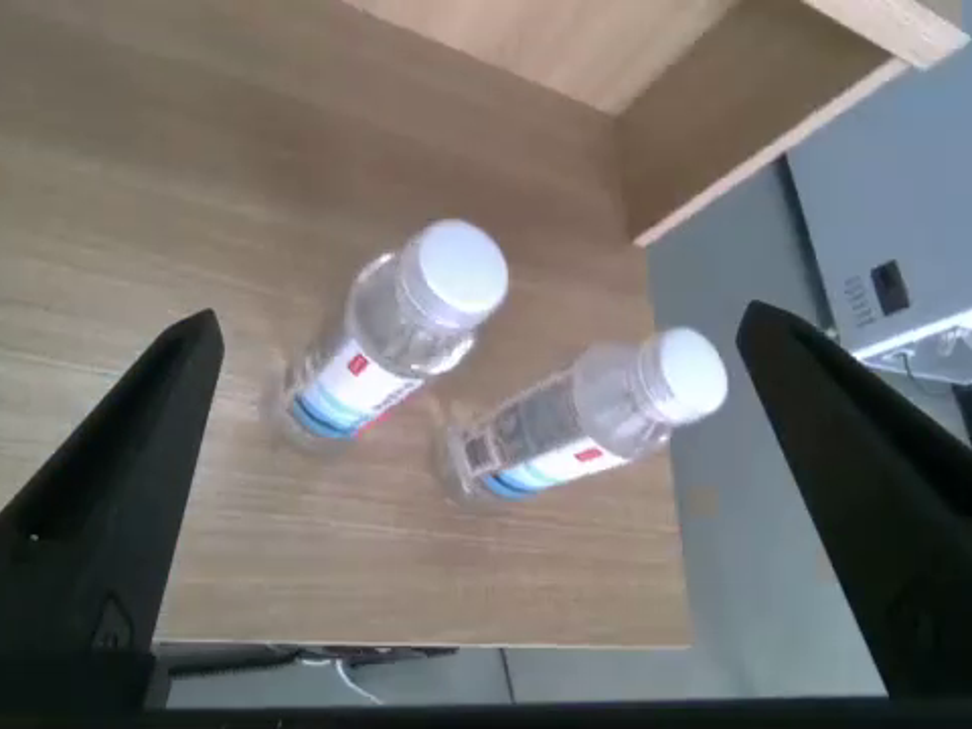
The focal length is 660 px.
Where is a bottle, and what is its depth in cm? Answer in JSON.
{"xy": [592, 422], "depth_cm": 31.7}
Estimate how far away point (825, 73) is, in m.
0.45
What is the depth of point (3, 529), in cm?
7.5
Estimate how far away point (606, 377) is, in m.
0.31
